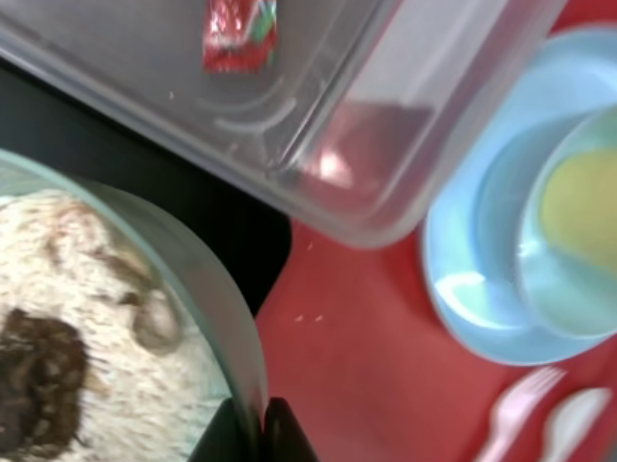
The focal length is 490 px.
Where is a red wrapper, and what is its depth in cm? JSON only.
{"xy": [225, 23], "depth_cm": 19.3}
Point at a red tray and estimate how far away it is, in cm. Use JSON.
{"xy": [389, 390], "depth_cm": 28.9}
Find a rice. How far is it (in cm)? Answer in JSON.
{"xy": [12, 260], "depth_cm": 14.5}
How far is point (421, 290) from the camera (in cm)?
27.6
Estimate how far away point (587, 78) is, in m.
0.26
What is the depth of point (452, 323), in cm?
27.2
